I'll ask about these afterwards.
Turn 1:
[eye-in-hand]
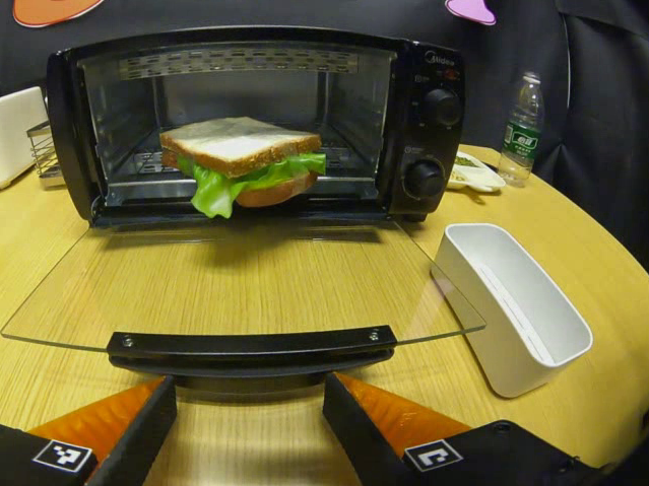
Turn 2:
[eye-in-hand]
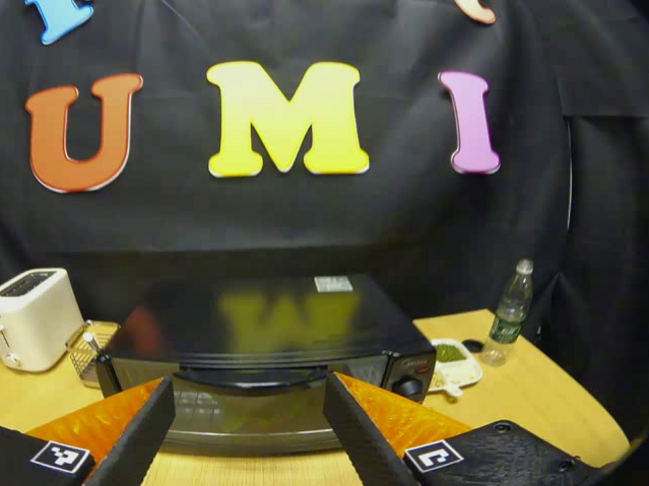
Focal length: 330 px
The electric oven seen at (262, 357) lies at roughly 25 centimetres from the camera.
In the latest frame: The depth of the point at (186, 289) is 37 centimetres.
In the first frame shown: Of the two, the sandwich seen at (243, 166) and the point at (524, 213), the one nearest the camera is the sandwich seen at (243, 166).
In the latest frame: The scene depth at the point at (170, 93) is 53 centimetres.
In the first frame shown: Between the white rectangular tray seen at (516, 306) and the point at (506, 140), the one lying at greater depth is the point at (506, 140).
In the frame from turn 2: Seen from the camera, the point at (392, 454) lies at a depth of 8 centimetres.
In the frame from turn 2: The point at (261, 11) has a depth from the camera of 52 centimetres.
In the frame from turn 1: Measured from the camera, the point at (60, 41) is 35 centimetres away.
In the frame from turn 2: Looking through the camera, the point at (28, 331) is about 32 centimetres away.
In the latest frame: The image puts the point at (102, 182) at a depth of 53 centimetres.
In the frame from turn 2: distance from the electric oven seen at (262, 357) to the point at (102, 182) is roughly 54 centimetres
